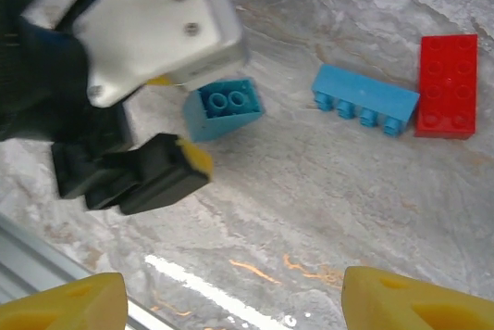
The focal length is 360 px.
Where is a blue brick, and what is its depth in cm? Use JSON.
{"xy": [383, 105], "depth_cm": 22.2}
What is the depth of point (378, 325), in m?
0.07
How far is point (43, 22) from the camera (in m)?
0.39
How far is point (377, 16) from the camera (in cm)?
26.5
